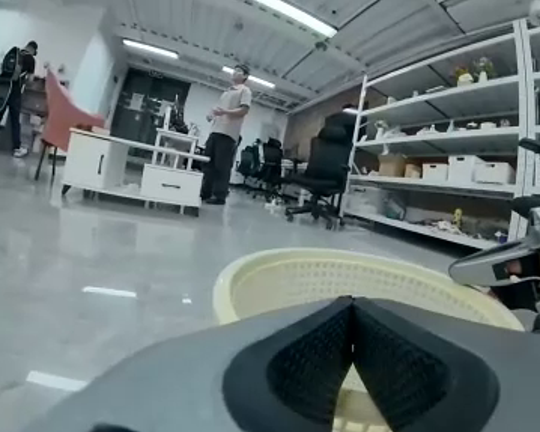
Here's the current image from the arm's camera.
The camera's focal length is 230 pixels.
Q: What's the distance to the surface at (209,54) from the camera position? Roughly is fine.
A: 458 cm.
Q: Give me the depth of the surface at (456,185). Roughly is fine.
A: 135 cm.
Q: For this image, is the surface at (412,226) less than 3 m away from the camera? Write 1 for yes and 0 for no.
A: 1
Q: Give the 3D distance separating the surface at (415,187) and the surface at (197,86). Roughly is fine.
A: 566 cm.
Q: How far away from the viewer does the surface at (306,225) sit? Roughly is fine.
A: 227 cm.
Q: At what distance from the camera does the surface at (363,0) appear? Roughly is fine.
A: 203 cm.
